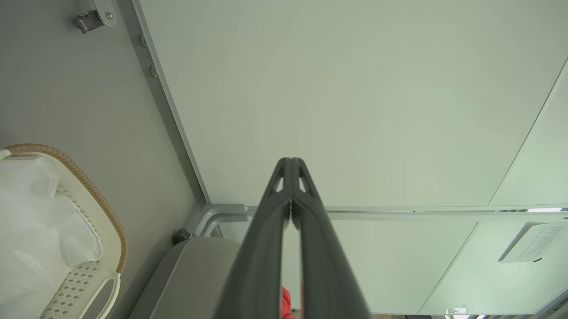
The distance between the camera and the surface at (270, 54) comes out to 0.593 m.
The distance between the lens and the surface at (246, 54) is 0.597 m.
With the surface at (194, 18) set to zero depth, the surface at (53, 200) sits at -0.207 m.
